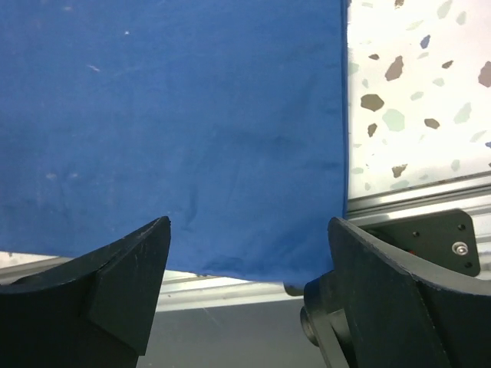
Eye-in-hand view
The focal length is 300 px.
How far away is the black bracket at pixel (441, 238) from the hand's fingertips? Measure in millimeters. About 244 mm straight-line.
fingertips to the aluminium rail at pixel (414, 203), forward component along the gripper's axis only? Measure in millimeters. 99 mm ahead.
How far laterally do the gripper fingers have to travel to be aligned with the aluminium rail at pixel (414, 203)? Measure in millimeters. Close to 165 mm to the right.
